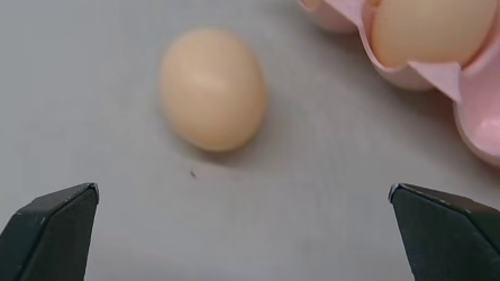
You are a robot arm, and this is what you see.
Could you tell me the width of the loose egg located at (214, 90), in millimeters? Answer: 39 mm.
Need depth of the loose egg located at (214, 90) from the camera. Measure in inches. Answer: 5.9 in.
